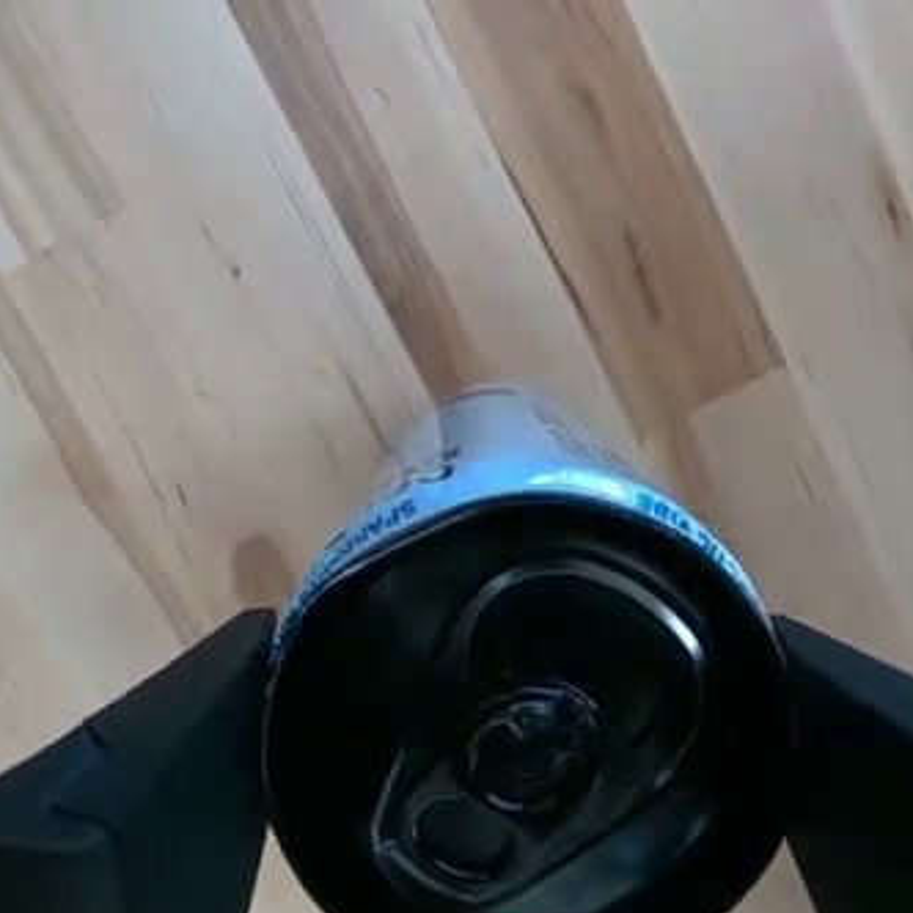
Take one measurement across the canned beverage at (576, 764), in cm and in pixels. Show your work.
Actual size ~ 5.7 cm
Edges: (312, 566), (743, 890)
Apparent size = sqrt((743 - 312)**2 + (890 - 566)**2) = 539 px
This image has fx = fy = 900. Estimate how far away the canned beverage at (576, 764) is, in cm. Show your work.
Depth = focal length * actual size / apparent size = 900 * 5.7 / 539 = 9.5 cm
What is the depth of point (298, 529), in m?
0.250
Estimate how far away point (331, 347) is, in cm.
24.1
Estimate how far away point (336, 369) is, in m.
0.242
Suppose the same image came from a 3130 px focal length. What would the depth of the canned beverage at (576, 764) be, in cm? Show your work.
Depth = focal length * actual size / apparent size = 3130 * 5.7 / 539 = 33.1 cm
